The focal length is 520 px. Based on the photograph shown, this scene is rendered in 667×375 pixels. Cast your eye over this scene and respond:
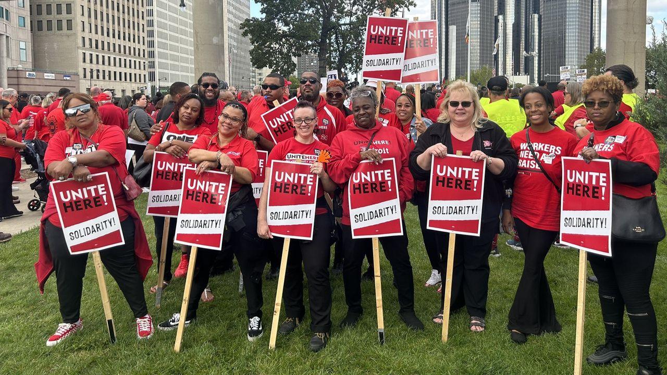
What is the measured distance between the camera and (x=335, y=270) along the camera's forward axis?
7367mm

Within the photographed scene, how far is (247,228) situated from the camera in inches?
203

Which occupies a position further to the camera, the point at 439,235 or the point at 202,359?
the point at 439,235

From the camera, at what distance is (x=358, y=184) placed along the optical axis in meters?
5.02

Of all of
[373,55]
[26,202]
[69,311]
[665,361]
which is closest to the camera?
[665,361]

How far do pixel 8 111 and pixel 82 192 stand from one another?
6872mm

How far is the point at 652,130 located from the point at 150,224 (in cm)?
862

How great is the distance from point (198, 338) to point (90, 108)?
2495mm

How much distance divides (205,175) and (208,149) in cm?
31

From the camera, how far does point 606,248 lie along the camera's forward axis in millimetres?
4051

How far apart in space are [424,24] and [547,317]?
407cm

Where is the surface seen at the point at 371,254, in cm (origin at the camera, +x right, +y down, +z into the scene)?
(49, 87, 676)

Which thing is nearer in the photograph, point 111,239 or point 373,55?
point 111,239

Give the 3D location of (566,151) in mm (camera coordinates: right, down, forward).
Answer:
(2121, -329, 4738)

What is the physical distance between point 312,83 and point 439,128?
77.0 inches

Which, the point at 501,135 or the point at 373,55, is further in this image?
the point at 373,55

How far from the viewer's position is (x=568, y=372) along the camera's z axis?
14.5 feet

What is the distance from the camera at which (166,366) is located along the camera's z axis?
465 centimetres

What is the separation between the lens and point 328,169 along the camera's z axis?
5129 mm

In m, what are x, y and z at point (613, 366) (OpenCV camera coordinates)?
(2.36, 1.52, 4.40)

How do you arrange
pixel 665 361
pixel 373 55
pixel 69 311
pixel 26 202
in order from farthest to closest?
1. pixel 26 202
2. pixel 373 55
3. pixel 69 311
4. pixel 665 361

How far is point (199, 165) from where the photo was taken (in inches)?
193

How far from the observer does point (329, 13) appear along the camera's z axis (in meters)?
38.2
